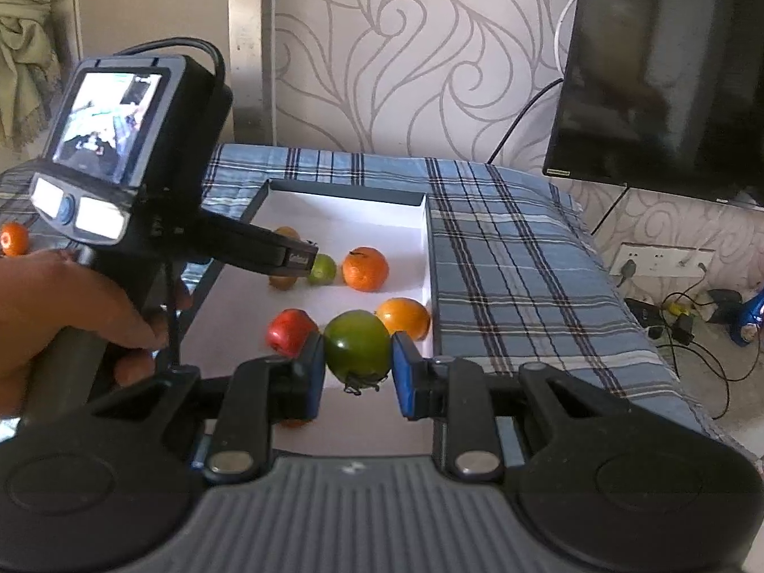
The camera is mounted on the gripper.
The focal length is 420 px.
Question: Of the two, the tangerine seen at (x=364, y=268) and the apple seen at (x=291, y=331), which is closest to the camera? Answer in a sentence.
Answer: Weighing the tangerine seen at (x=364, y=268) against the apple seen at (x=291, y=331) for camera distance, the nearer is the apple.

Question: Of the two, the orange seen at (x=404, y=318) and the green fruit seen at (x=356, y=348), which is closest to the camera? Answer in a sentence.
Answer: Weighing the orange seen at (x=404, y=318) against the green fruit seen at (x=356, y=348) for camera distance, the nearer is the green fruit.

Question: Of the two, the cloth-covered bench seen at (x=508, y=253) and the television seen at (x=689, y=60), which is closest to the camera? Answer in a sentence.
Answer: Weighing the cloth-covered bench seen at (x=508, y=253) against the television seen at (x=689, y=60) for camera distance, the nearer is the cloth-covered bench.

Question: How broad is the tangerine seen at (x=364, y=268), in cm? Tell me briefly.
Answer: The tangerine seen at (x=364, y=268) has a width of 4.0 centimetres.

